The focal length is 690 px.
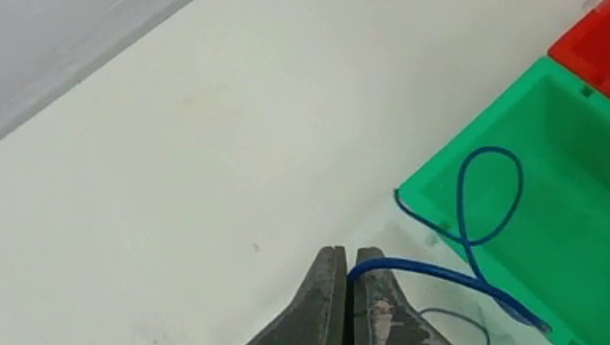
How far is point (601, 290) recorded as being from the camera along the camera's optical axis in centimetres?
39.6

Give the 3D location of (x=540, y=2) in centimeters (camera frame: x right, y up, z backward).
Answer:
(17.5, 12.6, -49.4)

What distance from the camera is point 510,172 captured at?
442 mm

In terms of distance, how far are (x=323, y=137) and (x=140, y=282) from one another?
164mm

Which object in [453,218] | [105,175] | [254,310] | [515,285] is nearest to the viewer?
[515,285]

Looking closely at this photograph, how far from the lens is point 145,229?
50.8cm

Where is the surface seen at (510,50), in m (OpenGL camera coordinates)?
(0.148, 0.088, -0.484)

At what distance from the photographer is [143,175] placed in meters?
0.53

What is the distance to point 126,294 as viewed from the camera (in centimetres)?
49.0

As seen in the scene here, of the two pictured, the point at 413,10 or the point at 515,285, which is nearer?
the point at 515,285

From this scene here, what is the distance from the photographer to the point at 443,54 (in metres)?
0.50

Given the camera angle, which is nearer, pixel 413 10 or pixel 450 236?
pixel 450 236

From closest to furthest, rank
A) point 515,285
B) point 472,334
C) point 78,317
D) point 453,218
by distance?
1. point 515,285
2. point 453,218
3. point 472,334
4. point 78,317

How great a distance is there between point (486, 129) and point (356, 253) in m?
0.12

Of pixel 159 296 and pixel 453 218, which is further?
pixel 159 296

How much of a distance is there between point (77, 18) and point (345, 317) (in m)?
0.53

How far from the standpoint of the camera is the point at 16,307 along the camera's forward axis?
511 millimetres

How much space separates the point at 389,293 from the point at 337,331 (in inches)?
0.78

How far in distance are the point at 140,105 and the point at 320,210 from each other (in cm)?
18.3

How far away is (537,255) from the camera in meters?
0.41

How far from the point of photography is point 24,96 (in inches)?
23.37

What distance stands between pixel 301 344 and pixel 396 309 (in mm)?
19

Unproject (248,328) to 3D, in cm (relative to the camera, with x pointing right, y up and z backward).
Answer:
(-3.6, -10.2, -45.3)
